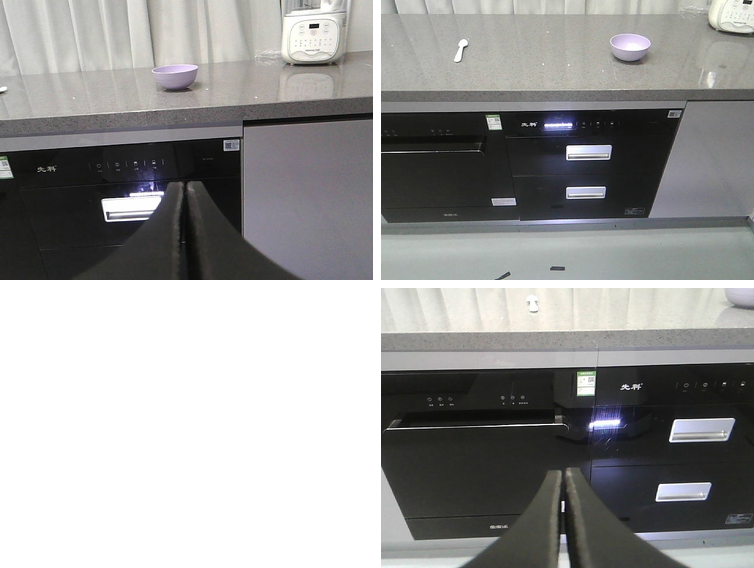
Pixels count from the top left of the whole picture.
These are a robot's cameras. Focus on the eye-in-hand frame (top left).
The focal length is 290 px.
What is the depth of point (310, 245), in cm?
82.2
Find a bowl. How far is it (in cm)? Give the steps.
Position in the image: (174, 76)
Endpoints: (155, 78), (195, 76)
Span in the image = sqrt((195 - 155)**2 + (78 - 76)**2) = 40 px
Actual span ~ 11.2 cm
Depth = focal length * actual span / span in the image = 290 * 11.2 / 40 = 81.2 cm
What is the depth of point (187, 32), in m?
1.211
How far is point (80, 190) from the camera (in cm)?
77.1
